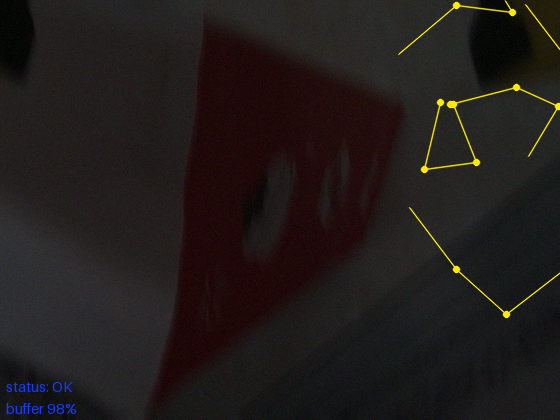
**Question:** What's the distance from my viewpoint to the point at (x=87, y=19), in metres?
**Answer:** around 0.324 metres

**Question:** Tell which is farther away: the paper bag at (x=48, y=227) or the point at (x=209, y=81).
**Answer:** the paper bag at (x=48, y=227)

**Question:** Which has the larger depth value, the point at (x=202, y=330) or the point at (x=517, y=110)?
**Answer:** the point at (x=517, y=110)

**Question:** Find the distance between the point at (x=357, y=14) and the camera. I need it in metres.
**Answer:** around 0.364 metres

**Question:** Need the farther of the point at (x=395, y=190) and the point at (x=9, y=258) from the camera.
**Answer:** the point at (x=395, y=190)

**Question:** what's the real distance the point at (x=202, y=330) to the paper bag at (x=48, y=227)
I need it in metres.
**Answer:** around 0.147 metres

